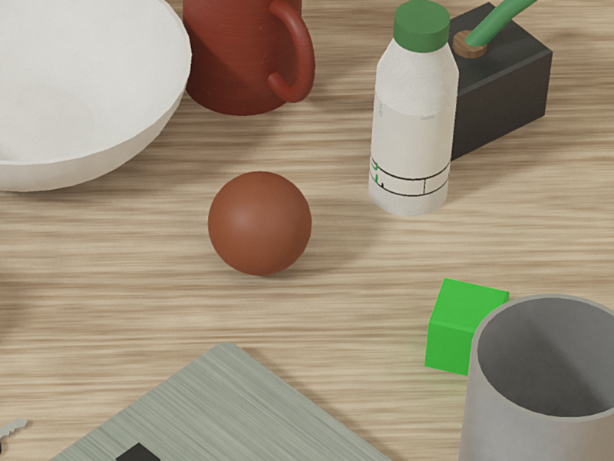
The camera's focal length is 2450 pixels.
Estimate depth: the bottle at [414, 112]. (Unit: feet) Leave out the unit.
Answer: 4.4
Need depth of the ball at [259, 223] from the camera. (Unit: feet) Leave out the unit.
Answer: 4.3
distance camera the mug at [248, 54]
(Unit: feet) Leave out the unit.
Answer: 4.6
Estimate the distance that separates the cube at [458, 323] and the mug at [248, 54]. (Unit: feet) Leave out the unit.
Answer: 0.8
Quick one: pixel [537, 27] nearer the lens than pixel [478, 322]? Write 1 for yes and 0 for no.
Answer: 0
